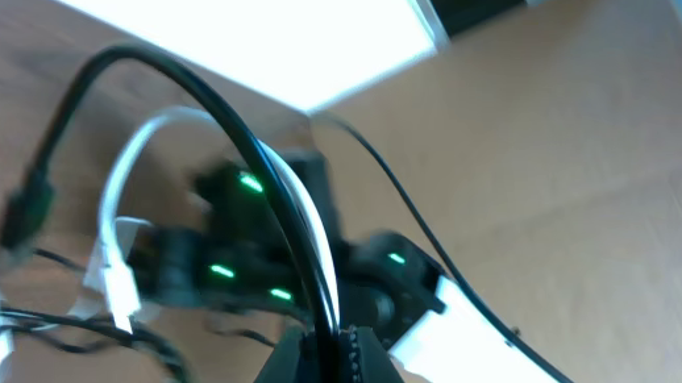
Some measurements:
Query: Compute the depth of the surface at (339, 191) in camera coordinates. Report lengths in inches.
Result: 41.7 in
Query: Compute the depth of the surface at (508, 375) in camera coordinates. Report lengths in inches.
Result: 11.2 in
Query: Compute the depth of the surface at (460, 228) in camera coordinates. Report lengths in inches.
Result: 36.9 in
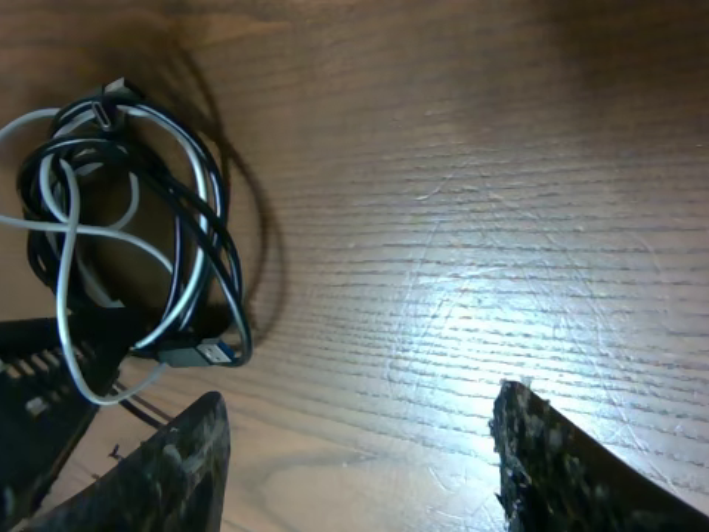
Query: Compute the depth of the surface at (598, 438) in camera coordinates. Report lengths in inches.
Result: 6.6 in
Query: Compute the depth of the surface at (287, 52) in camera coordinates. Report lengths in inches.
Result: 6.8 in
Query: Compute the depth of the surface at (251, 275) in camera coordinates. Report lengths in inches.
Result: 8.4 in
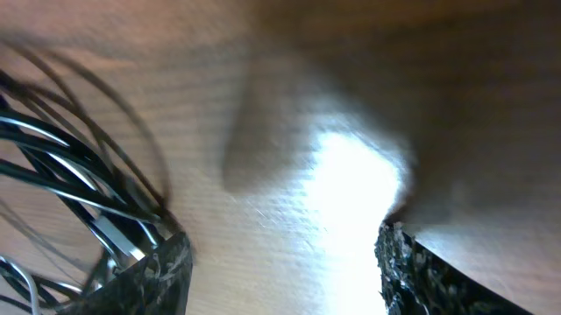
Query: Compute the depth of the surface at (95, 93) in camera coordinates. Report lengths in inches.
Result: 4.2 in
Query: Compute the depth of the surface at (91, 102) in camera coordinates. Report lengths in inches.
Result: 4.3 in
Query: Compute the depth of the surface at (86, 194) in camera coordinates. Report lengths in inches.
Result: 4.7 in
